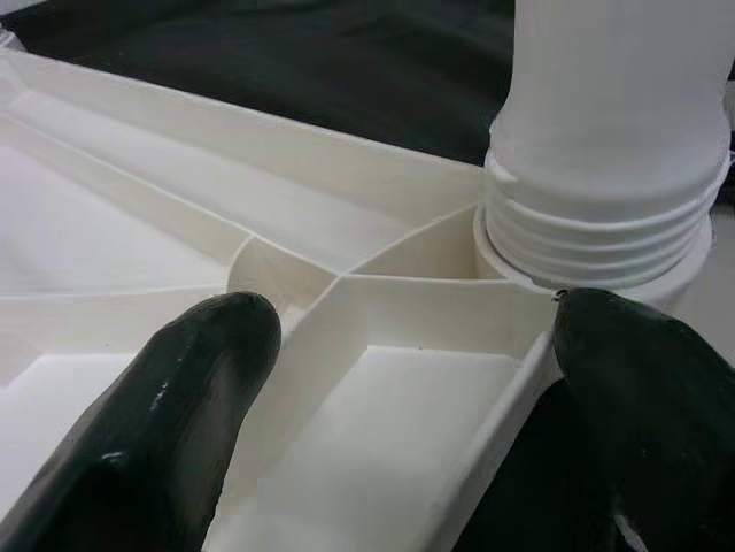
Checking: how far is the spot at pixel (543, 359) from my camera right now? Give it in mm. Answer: 101 mm
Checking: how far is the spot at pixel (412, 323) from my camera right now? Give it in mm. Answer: 142 mm
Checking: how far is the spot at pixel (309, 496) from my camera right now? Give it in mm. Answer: 128 mm
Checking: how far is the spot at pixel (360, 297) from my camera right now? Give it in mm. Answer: 144 mm
